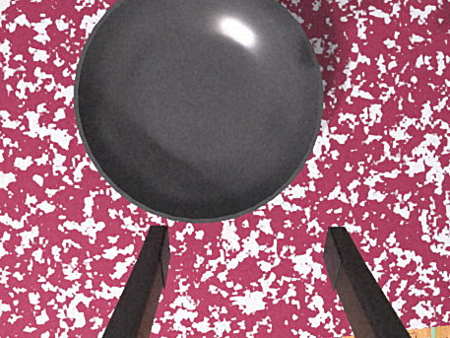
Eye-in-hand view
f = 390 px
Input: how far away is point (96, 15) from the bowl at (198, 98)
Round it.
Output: approx. 0.10m
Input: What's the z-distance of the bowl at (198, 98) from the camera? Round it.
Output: approx. 0.29m
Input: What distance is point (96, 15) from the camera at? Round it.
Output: approx. 0.29m
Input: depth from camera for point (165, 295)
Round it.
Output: approx. 0.30m
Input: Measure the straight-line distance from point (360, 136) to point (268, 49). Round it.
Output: approx. 0.10m
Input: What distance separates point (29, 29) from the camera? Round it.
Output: approx. 0.29m
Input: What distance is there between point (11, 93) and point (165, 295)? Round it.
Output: approx. 0.19m
